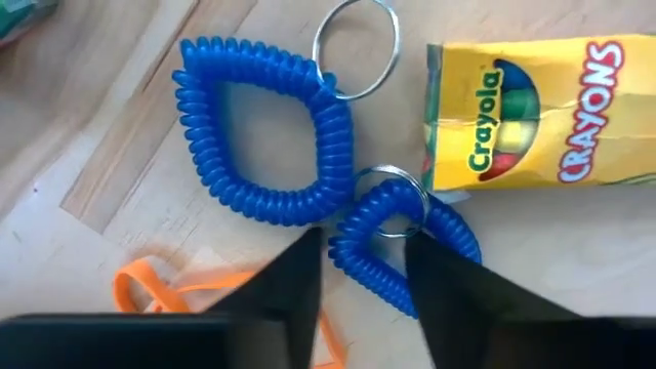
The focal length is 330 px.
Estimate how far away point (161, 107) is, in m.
0.091
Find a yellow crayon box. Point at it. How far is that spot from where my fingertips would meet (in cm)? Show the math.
Where the fingertips would meet: at (360, 246), depth ≈ 11.0 cm
Yellow crayon box: at (540, 118), depth ≈ 7.4 cm
Ahead = object depth - fingertip depth = 7.4 - 11.0 = -3.6 cm
Right of the fingertips ≈ 3.7 cm
Down from the fingertips ≈ -3.5 cm
Total distance = √(ahead² + right² + down²) = √((-3.6)² + 3.7² + (-3.5)²) = 6.2 cm
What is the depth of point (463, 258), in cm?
8.0
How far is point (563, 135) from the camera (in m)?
0.075
